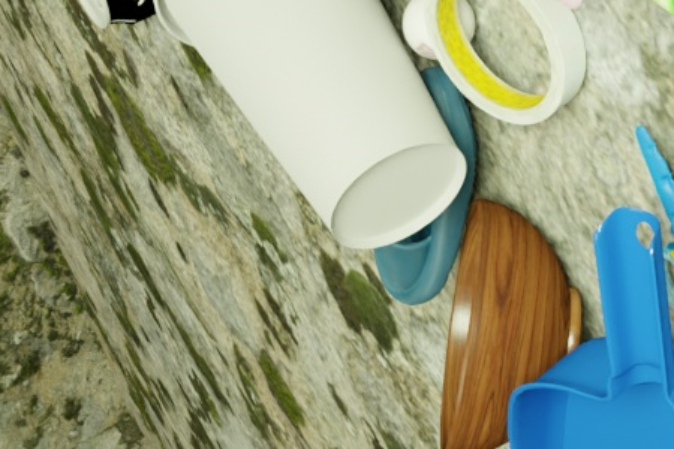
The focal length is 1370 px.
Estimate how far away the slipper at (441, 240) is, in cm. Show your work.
Edges: (455, 86), (400, 302)
Real size parallel to the image plane ≈ 14.0 cm
Size in the image = √((455 - 400)² + (302 - 86)²) = 223 px
Depth = focal length × real size / size in the image = 1370 × 14.0 / 223 = 86.0 cm
